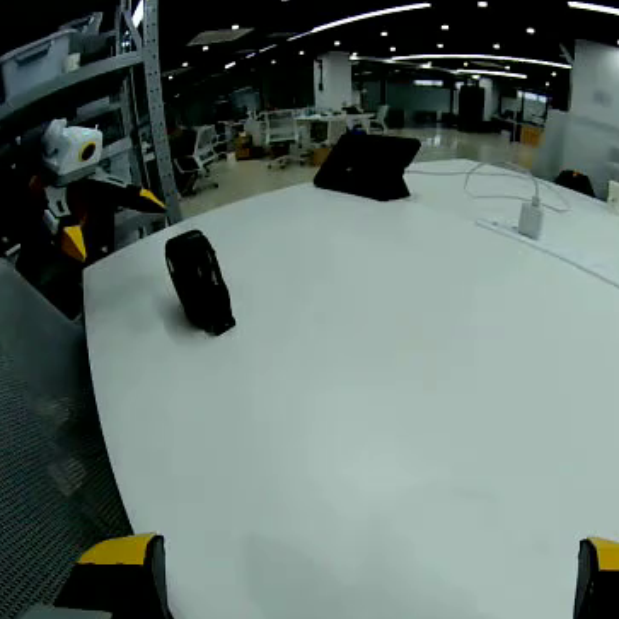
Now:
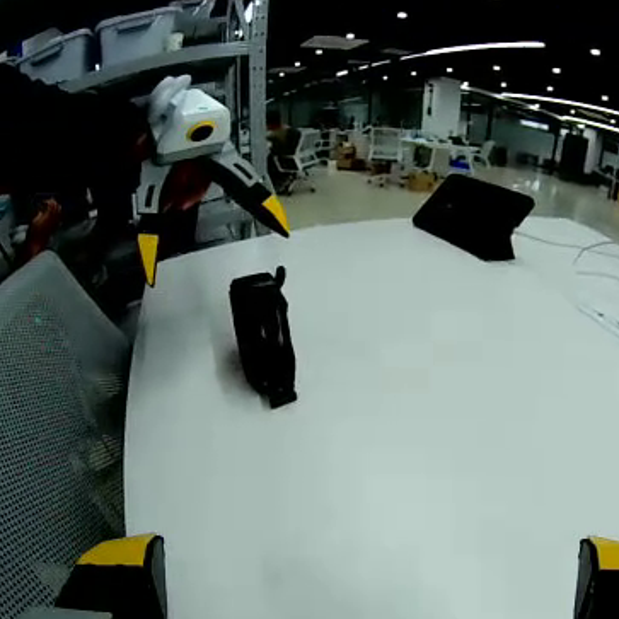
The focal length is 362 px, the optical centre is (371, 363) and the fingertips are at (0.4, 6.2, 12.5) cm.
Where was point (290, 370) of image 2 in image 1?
[226, 304]
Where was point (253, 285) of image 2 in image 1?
[186, 238]
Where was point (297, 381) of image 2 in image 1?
[234, 310]
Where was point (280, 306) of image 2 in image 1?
[210, 251]
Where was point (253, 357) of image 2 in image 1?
[193, 296]
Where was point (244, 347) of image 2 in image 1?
[183, 293]
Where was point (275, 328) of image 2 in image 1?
[208, 268]
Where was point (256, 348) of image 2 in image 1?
[195, 288]
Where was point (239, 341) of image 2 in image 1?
[178, 291]
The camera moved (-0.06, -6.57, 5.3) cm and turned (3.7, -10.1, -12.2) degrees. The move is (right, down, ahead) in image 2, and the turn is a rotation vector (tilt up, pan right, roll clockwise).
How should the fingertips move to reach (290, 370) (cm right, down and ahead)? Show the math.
Match in image 1: (226, 304)
Lens distortion: too large to triangulate
Estimated depth ≈ 29.4 cm
Right of the camera = (x − centre x) × depth / focal length = (290 − 371) × 29.4 / 362 = -6.6 cm
Down from the camera = (y − centre y) × depth / focal length = (370 − 363) × 29.4 / 362 = 0.6 cm
From the fingertips = (right, down, depth) − fingertips = (-6.6, 0.6, 29.4) − (0.4, 6.2, 12.5) = (-7.0, -5.6, 16.9) cm
Would the fingertips close on that exact spot? no
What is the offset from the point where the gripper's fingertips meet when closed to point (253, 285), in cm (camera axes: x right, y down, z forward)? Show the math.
Match in image 1: (186, 238)
Lens distortion: too large to triangulate
Estimated depth ≈ 27.8 cm
Right of the camera ≈ -9.6 cm
Down from the camera ≈ -6.3 cm
From the fingertips = (right, down, depth) − fingertips = (-9.6, -6.3, 27.8) − (0.4, 6.2, 12.5) = (-10.0, -12.5, 15.3) cm
Would the fingertips close on that exact spot? no
